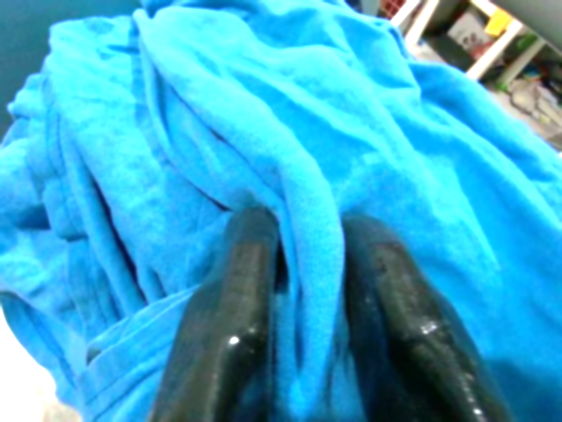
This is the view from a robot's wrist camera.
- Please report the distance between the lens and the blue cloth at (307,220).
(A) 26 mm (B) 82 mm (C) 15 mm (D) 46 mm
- (B)
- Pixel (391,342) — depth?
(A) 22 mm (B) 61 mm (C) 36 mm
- (B)
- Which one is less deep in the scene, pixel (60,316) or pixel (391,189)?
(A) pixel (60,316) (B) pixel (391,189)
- (B)
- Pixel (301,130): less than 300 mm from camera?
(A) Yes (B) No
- (A)
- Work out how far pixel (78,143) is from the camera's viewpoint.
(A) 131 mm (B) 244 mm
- (A)
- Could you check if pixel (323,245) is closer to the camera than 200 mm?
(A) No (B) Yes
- (B)
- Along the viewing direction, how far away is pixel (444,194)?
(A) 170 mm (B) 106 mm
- (B)
